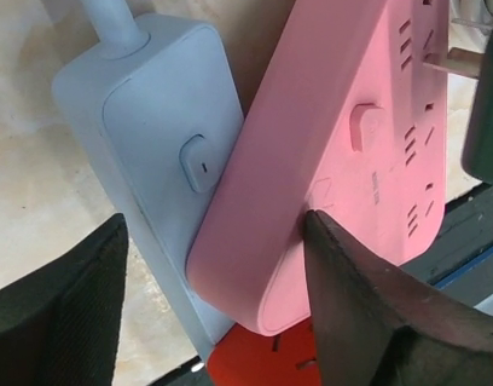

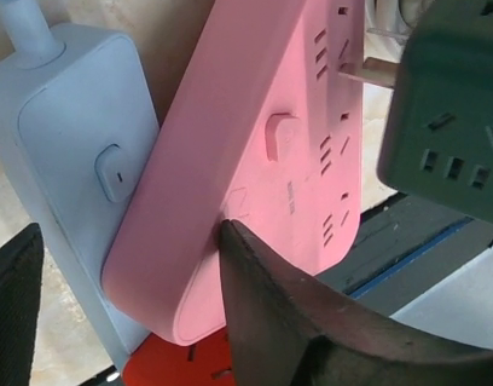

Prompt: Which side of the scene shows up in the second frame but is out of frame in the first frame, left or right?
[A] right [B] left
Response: [A] right

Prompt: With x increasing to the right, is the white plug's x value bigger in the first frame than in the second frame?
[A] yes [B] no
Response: [A] yes

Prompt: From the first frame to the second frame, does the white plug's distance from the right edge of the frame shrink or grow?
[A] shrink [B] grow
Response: [B] grow

